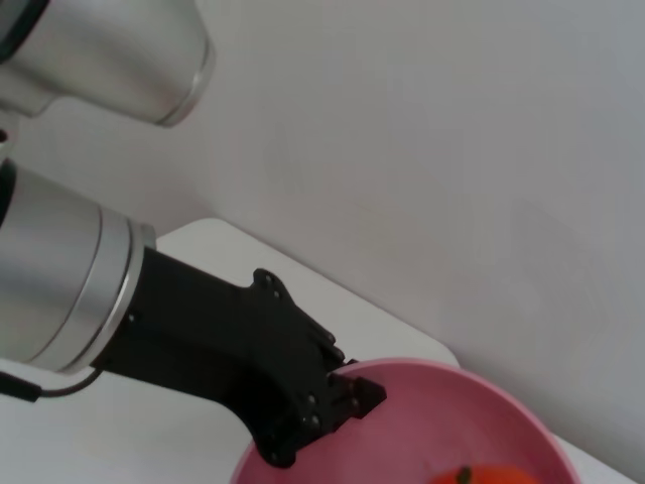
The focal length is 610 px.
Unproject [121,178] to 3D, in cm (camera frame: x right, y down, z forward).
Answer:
(-30.2, -9.4, 89.2)

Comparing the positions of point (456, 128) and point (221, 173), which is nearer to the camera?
point (456, 128)

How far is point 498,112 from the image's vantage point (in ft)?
1.388

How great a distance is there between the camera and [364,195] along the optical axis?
1.826 feet

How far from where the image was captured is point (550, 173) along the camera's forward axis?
1.355 feet

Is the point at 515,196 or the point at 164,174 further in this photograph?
the point at 164,174

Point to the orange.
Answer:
(484, 474)

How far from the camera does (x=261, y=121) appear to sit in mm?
618

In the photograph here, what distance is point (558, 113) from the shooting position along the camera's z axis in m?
0.391

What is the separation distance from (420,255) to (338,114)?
0.144m

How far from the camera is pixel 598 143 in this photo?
380 millimetres

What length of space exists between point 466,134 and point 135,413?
1.150 ft

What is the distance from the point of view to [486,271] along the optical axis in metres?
0.492

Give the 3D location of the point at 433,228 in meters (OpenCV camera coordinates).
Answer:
(0.088, -0.013, 0.513)

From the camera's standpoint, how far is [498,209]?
45.8 centimetres

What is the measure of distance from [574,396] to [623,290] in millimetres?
111

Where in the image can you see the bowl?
(423,425)

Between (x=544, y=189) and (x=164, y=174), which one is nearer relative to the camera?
(x=544, y=189)

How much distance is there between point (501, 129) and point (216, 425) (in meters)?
0.318
